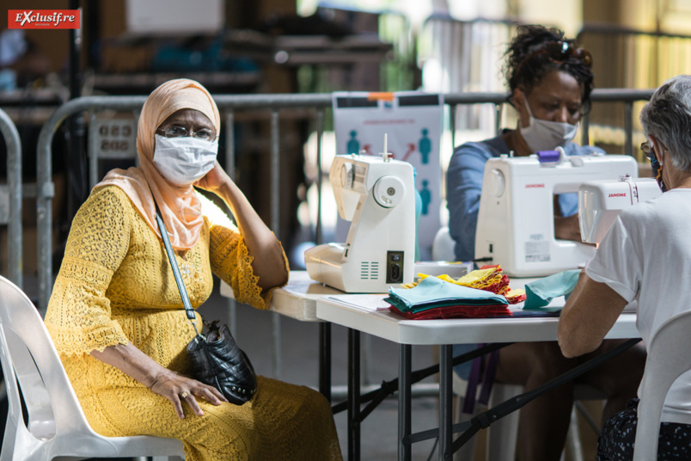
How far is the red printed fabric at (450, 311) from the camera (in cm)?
508.3
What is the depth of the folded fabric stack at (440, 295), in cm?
508.7
